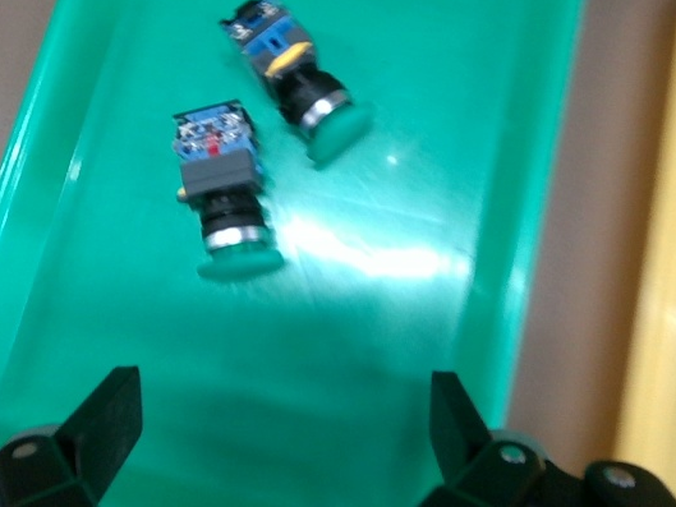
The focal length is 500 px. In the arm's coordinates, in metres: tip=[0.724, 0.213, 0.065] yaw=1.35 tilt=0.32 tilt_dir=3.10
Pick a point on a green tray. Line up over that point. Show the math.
Green tray: pixel (286, 378)
Spot straight below the gripper: (308, 358)
Offset right in the image ~ -0.010 m
Offset up in the image ~ -0.009 m
Image right, in the arm's axes = (cos(yaw), sin(yaw)) = (cos(1.35), sin(1.35)) = (0.219, 0.976)
Image up, in the arm's axes = (-sin(yaw), cos(yaw)) = (-0.976, 0.219)
Move = offset right * image right + offset up * image up = -0.010 * (0.219, 0.976) + (-0.009) * (-0.976, 0.219) = (0.007, -0.012) m
New position = tip + move = (0.724, 0.213) + (0.007, -0.012) = (0.731, 0.201) m
Distance to move = sqrt(0.007**2 + (-0.012)**2) = 0.014 m
Lined up before moving (within 0.02 m)? 0.014 < 0.02, so yes
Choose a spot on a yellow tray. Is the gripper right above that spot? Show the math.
Yellow tray: pixel (675, 404)
Spot straight below the gripper: (308, 358)
Offset right in the image ~ 0.167 m
Offset up in the image ~ -0.021 m
Image right, in the arm's axes = (cos(yaw), sin(yaw)) = (cos(1.35), sin(1.35)) = (0.219, 0.976)
Image up, in the arm's axes = (-sin(yaw), cos(yaw)) = (-0.976, 0.219)
Move = offset right * image right + offset up * image up = 0.167 * (0.219, 0.976) + (-0.021) * (-0.976, 0.219) = (0.057, 0.158) m
New position = tip + move = (0.724, 0.213) + (0.057, 0.158) = (0.781, 0.371) m
Distance to move = sqrt(0.057**2 + 0.158**2) = 0.168 m
Lined up (within 0.02 m)? 0.168 >= 0.02, so no
